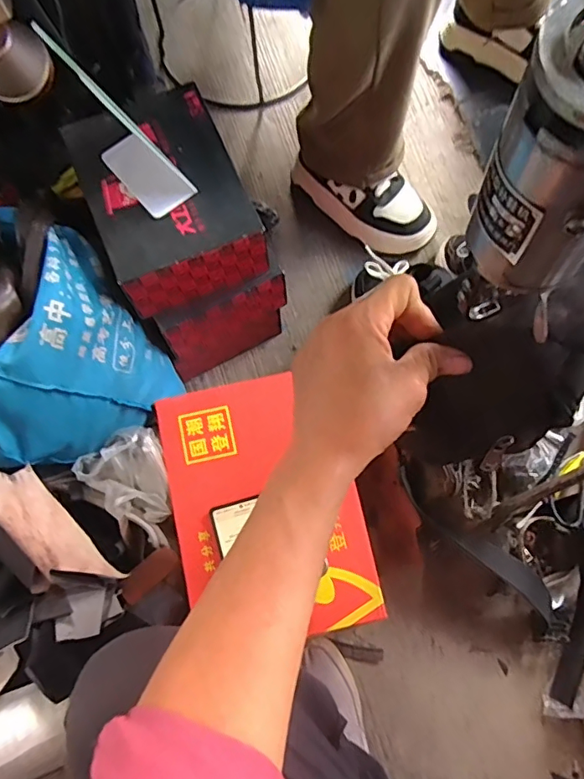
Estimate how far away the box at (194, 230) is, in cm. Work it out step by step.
Edge pixels: (132, 104), (209, 296)
Actual size ≈ 23.8 cm
Size in the image = √((209 − 132)² + (296 − 104)²) = 207 px
Focal length ≈ 520 px
Depth = focal length × actual size / size in the image = 520 × 23.8 / 207 = 59.8 cm
